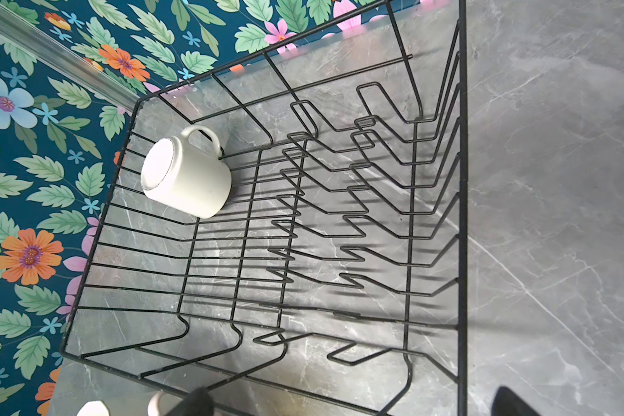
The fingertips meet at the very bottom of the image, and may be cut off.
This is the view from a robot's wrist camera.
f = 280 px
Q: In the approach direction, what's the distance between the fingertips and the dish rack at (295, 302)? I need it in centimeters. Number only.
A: 21.5
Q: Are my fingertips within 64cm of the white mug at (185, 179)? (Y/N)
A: Y.
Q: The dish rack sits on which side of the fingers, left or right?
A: left
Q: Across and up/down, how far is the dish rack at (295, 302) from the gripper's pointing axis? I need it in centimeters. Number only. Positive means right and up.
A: -6.1, -12.7
